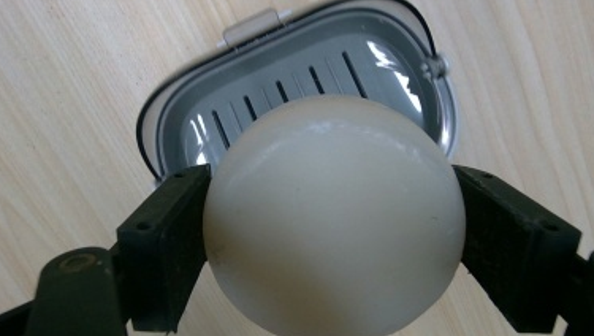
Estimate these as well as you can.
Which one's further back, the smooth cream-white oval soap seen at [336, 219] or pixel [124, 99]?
Pixel [124, 99]

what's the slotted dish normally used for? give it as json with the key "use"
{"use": "holding soap while it drains"}

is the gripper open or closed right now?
closed on an object

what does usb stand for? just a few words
universal serial bus

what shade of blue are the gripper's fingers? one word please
black

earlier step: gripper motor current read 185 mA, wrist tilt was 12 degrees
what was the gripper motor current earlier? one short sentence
the gripper motor current was 185 mA.

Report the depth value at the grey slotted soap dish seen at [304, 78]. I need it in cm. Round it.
18 cm

